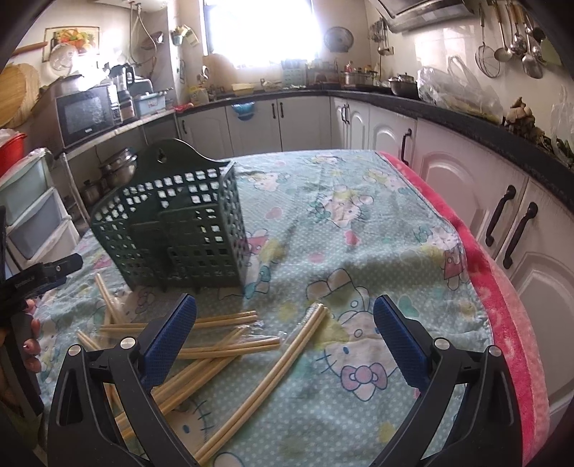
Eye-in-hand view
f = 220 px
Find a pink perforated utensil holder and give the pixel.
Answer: pink perforated utensil holder not visible
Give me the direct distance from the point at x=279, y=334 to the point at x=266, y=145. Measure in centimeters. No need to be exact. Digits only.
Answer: 172
